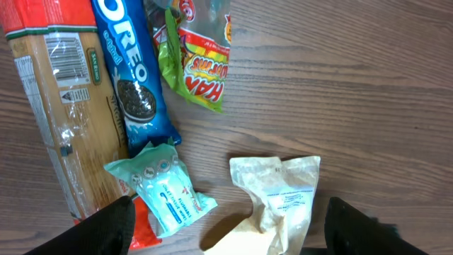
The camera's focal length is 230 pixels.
Operator: How far are the tips of the gripper jaws from the Oreo pack @ [126, 43]?
Robot: Looks like 0.191 m.
Operator: If the gripper moves 0.075 m in the direction it points, is it still short of the teal wipes pack @ [153, 172], or not? Return a boolean.
Robot: True
Operator: What left-right shift would put the TCP in line with the teal wipes pack @ [153, 172]?
Robot: That's 0.076 m to the left.
